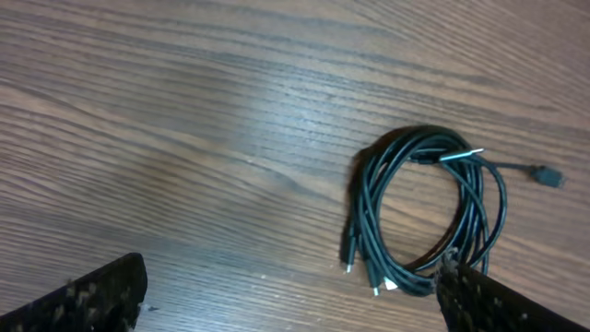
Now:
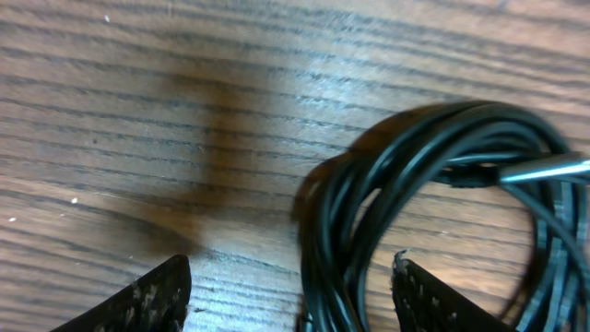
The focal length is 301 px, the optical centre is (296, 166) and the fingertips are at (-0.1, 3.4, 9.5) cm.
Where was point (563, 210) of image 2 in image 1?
[471, 180]
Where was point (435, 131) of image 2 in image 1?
[410, 137]
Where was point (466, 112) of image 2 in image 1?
[424, 129]
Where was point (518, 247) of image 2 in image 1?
[452, 200]
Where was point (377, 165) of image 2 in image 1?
[386, 152]
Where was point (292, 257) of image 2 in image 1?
[343, 195]
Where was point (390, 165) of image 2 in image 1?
[392, 151]
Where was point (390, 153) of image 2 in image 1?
[392, 146]
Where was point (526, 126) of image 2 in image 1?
[452, 138]
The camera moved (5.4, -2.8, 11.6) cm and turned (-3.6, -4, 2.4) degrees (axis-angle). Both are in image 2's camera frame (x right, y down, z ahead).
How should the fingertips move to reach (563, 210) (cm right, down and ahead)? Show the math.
In image 1: (471, 180)
Lens distortion: small
Without the rotation = (471, 180) rotated by (3.6, 4, -2.4) degrees = (500, 153)
Shift in x = 500 − 563 = -63 px
Pixels from centre = 500 − 296 = 204 px
Depth = (focal length × move right − pixels from centre × move ahead) / shift = (301 × 5.4 − 204 × 11.6) / (-63) = (1625.4 − 2366.4) / (-63) = -741 / (-63) = 11.8 cm
Right of the camera ≈ 10.7 cm
Down from the camera ≈ 1.7 cm
From the fingertips = (right, down, depth) − fingertips = (10.7, 1.7, 11.8) − (-0.1, 3.4, 9.5) = (10.8, -1.7, 2.3) cm
Is that point where the fingertips would close? no
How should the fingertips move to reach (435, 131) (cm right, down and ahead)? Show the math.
In image 1: (410, 137)
Lens distortion: small
Without the rotation = (410, 137) rotated by (3.6, 4, -2.4) degrees = (434, 111)
Shift in y = 111 − 131 = -20 px
Pixels from centre = 111 − 166 = -55 px
Depth = (focal length × move down − pixels from centre × move ahead) / shift = (301 × (-2.8) − (-55) × 11.6) / (-20) = (-842.8 − (-638)) / (-20) = -204.8 / (-20) = 10.2 cm
Right of the camera = (x − centre x) × depth / focal length = (435 − 296) × 10.2 / 301 = 4.7 cm
Down from the camera = (y − centre y) × depth / focal length = (131 − 166) × 10.2 / 301 = -1.2 cm
From the fingertips = (right, down, depth) − fingertips = (4.7, -1.2, 10.2) − (-0.1, 3.4, 9.5) = (4.8, -4.6, 0.7) cm
Is that point where the fingertips would close? no
